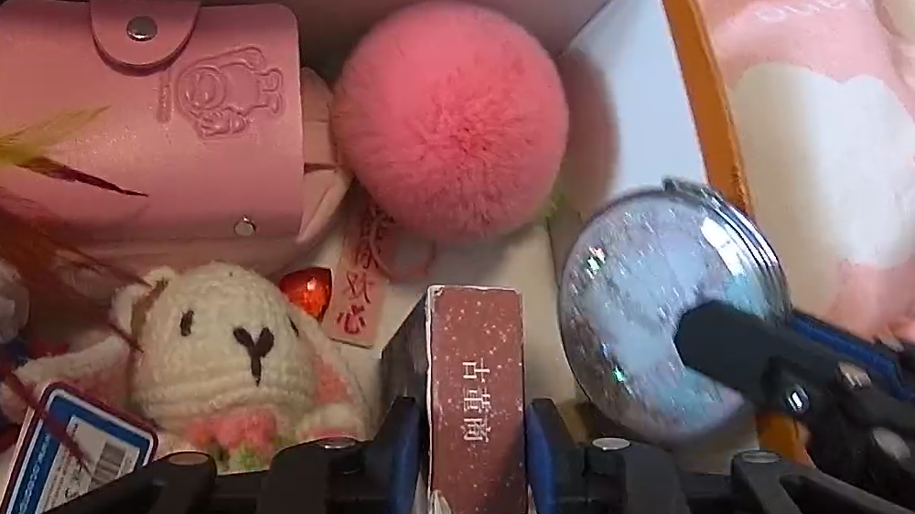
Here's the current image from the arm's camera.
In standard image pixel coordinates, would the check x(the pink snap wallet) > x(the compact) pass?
no
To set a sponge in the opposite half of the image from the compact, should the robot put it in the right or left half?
left
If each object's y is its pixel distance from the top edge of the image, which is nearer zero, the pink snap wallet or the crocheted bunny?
the pink snap wallet
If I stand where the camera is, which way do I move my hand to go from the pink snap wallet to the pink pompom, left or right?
right
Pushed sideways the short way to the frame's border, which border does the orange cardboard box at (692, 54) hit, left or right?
right
